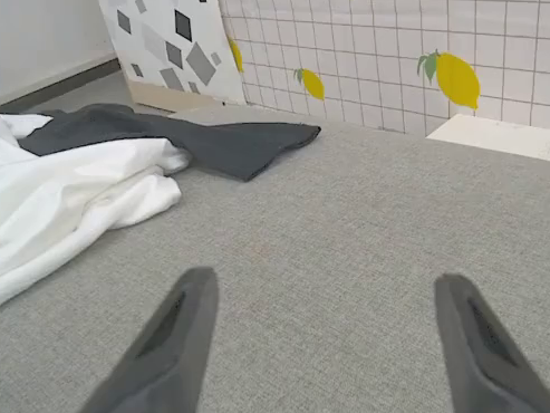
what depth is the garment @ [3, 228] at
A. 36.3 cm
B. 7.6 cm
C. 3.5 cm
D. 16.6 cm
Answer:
A.
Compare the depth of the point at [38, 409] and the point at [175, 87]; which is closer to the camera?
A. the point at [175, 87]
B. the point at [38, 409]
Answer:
B.
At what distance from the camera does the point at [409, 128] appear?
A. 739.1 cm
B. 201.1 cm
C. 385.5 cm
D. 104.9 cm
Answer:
D.
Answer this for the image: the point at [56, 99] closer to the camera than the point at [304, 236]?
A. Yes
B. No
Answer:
B.
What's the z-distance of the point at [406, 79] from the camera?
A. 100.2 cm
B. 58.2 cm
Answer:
A.
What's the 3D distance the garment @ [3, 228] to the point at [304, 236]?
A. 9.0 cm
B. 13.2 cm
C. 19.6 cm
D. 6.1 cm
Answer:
C.
